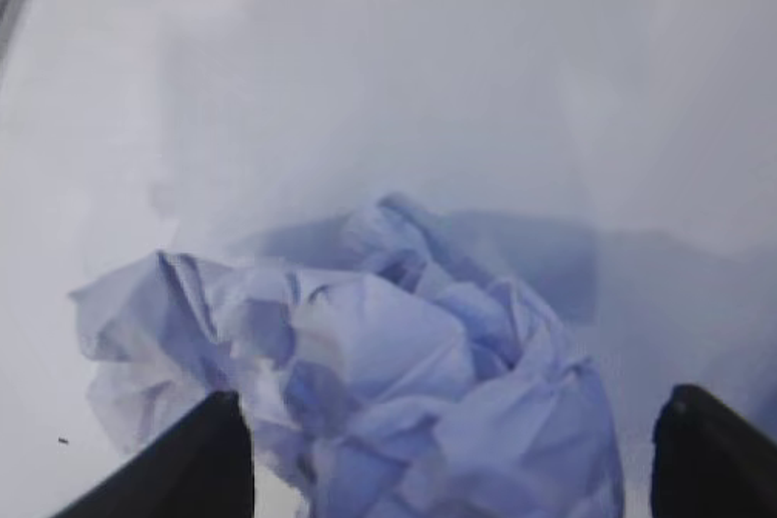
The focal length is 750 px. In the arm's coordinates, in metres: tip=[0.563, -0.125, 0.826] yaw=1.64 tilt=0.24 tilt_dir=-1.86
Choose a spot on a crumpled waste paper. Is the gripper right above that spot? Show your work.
Crumpled waste paper: at (423, 420)
Going straight down, the gripper lands at: (447, 409)
Error right in the picture ~ 0.001 m
Error up in the picture ~ 0.012 m
Picture right, in the arm's axes = (cos(yaw), sin(yaw)) = (cos(1.64), sin(1.64)) = (-0.069, 0.998)
Picture up, in the arm's axes = (-sin(yaw), cos(yaw)) = (-0.998, -0.069)
Move = error right * picture right + error up * picture up = 0.001 * (-0.069, 0.998) + 0.012 * (-0.998, -0.069) = (-0.012, 0.000) m
Goal = tip + move = (0.563, -0.125) + (-0.012, 0.000) = (0.551, -0.125) m
Length of the move = sqrt((-0.012)**2 + 0.000**2) = 0.012 m
Lined up (within 0.02 m)? 0.012 < 0.02, so yes
